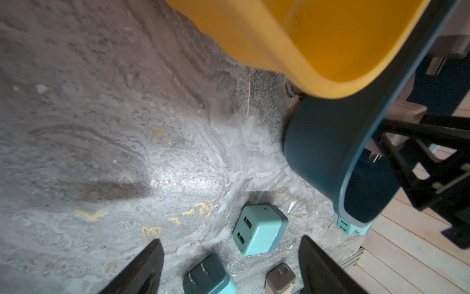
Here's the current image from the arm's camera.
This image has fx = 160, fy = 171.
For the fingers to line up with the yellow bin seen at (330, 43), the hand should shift 5.5 centimeters to the right.
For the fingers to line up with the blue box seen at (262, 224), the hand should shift 2.8 centimeters to the right.
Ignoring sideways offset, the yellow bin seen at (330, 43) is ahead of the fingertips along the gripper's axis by 4.3 centimeters.
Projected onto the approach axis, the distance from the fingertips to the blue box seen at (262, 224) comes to 4.4 centimeters.
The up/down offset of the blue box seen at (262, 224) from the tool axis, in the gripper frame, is 3.7 centimeters down.
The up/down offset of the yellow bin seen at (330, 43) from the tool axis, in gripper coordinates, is 9.6 centimeters up.
